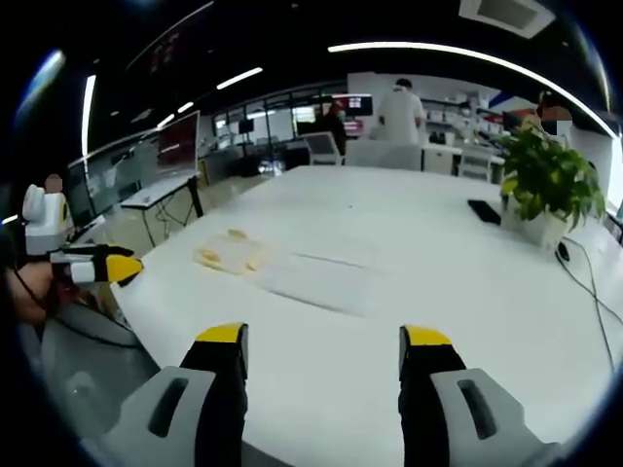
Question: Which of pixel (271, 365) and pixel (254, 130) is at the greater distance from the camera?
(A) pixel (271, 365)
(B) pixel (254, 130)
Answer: (B)

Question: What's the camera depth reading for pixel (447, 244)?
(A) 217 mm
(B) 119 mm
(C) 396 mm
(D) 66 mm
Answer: (C)

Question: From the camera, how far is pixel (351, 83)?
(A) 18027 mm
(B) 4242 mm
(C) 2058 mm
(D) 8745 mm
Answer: (B)

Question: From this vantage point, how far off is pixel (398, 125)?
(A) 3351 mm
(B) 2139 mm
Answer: (B)

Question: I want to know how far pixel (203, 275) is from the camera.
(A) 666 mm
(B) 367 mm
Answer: (B)

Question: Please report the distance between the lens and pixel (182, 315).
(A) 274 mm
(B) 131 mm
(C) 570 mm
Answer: (A)

